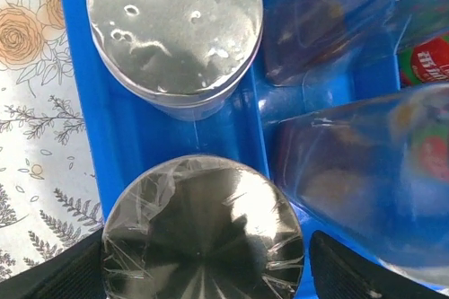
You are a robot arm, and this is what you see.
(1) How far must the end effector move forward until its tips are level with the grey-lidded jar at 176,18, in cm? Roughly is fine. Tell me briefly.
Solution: About 4cm along the axis.
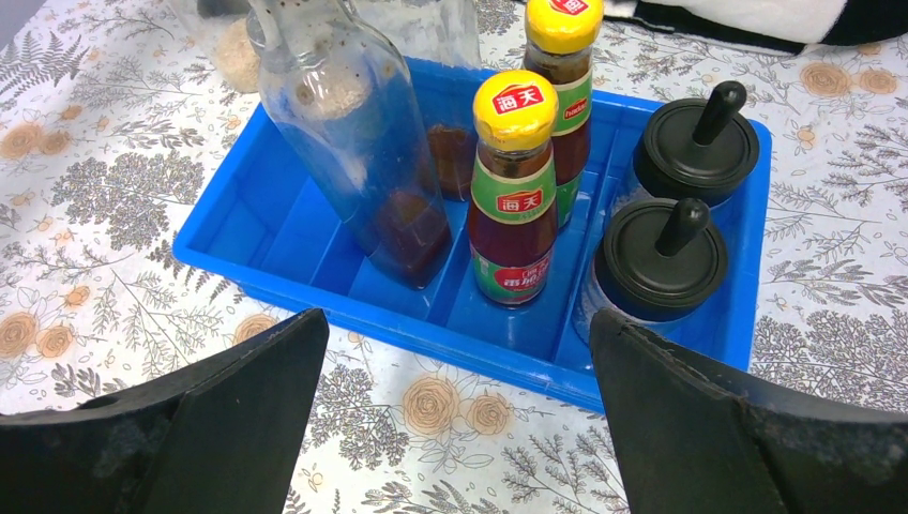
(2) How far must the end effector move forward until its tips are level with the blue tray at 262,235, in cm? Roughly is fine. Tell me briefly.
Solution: About 17cm along the axis.
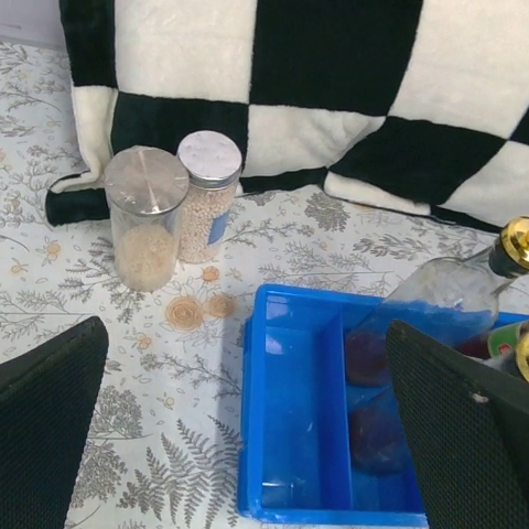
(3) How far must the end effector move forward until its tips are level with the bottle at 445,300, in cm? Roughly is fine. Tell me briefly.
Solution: About 12cm along the axis.
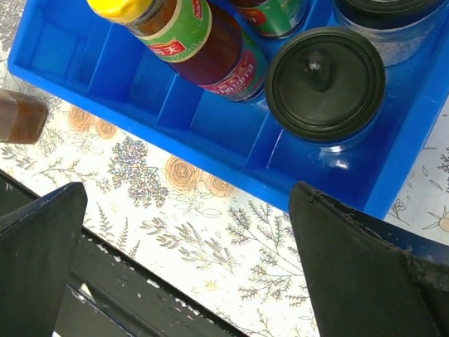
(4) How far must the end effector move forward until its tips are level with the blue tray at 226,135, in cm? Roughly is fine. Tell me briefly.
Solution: About 13cm along the axis.
